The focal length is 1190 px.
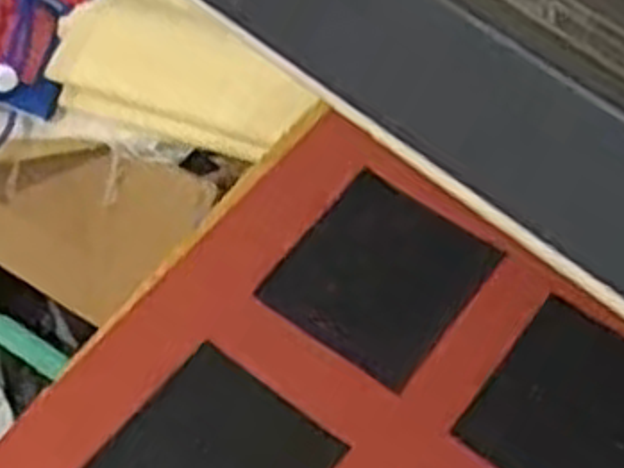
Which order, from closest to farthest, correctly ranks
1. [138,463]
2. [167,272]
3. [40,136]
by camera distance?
[138,463] → [167,272] → [40,136]

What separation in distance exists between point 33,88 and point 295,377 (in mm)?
324

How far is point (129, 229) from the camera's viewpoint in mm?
819

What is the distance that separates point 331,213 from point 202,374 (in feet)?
0.36

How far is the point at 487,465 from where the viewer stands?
550 millimetres

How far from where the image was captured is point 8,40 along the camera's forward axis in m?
0.80

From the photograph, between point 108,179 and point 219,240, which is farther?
point 108,179

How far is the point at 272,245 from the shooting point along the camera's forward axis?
602 millimetres

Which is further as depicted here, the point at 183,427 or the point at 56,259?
the point at 56,259

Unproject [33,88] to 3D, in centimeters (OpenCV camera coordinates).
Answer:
(-18.1, -9.4, 78.9)

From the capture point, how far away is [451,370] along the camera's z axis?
1.882 feet

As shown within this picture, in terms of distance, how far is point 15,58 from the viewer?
0.79 m

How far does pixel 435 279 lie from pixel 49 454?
0.20 m

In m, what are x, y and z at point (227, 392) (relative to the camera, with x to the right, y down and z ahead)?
(-0.040, 0.075, 0.563)

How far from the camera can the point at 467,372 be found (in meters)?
0.57

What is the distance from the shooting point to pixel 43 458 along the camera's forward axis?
0.54 metres

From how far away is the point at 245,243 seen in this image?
1.973 feet

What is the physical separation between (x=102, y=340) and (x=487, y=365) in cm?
18.7

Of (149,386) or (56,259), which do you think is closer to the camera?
(149,386)

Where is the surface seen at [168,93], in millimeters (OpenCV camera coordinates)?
(-92, -91, 778)

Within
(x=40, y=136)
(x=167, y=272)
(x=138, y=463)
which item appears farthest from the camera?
(x=40, y=136)

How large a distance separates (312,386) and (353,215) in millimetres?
97

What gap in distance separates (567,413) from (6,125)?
424 millimetres
